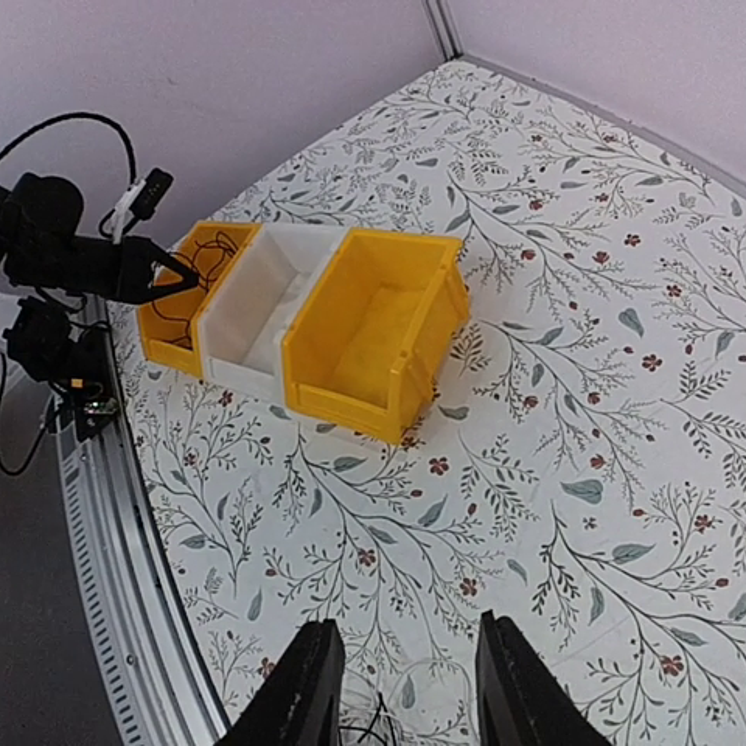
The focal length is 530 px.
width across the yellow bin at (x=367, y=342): 5 inches
